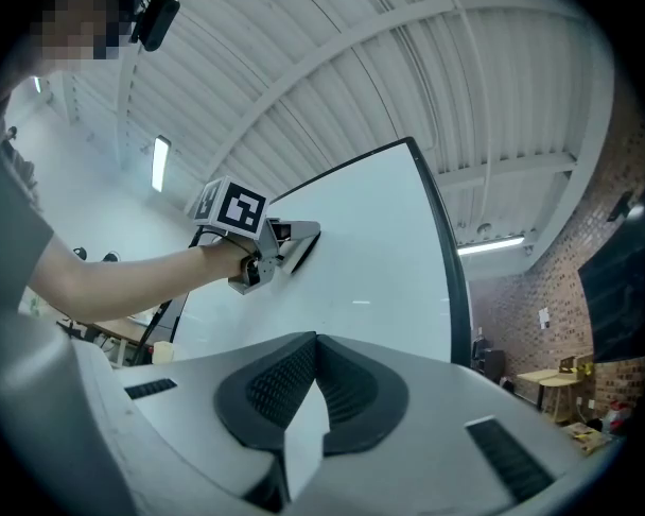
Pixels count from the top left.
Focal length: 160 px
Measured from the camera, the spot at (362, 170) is 0.369 metres away.
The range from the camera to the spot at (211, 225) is 0.169 metres.
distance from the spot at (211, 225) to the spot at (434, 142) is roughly 1.820 metres
